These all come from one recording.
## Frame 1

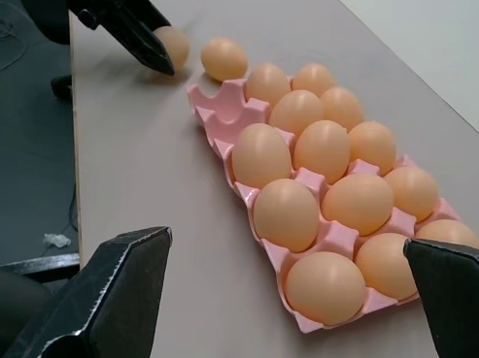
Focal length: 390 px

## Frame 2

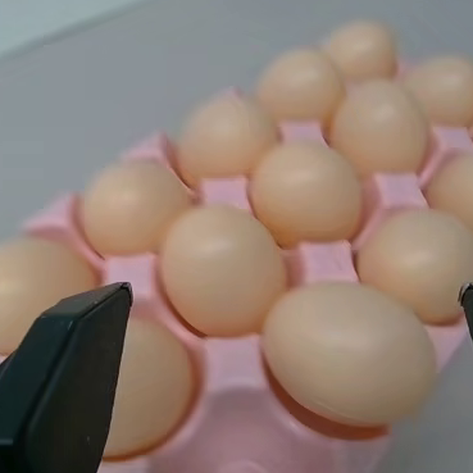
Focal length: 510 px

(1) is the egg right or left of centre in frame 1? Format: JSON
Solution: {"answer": "right"}
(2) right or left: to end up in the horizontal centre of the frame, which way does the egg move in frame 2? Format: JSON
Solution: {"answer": "left"}
